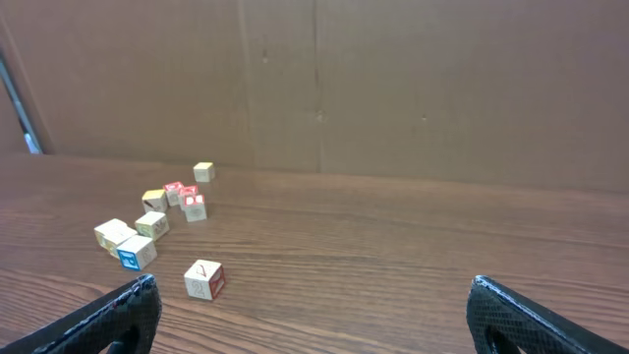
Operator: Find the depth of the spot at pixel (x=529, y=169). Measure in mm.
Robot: I'd estimate 543 millimeters.
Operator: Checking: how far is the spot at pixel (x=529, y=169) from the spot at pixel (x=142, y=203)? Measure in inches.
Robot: Looks like 26.7 inches.
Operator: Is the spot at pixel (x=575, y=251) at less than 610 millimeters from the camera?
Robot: yep
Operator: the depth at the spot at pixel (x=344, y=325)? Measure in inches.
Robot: 12.2 inches from the camera.
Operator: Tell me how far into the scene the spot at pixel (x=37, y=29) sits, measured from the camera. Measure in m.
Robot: Maybe 0.729 meters.
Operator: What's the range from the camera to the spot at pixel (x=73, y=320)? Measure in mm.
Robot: That's 65 millimeters.
